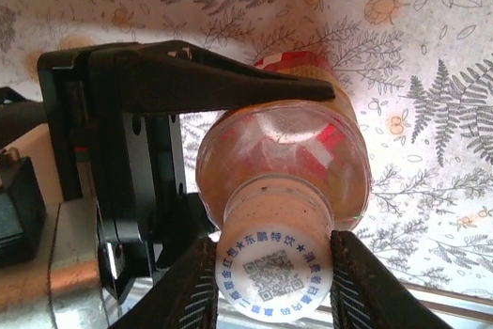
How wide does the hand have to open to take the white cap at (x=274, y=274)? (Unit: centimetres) 2.7 cm
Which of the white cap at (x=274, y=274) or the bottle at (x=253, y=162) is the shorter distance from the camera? The white cap
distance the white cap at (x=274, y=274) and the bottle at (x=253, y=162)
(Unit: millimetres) 48 mm
